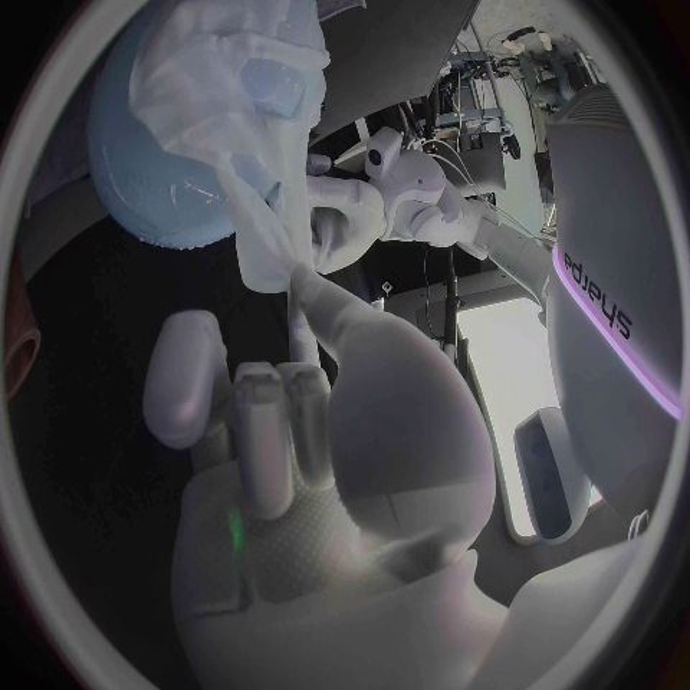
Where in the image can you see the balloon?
(151, 174)

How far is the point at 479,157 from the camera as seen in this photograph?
0.842 m

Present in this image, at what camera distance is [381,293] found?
9.212 feet
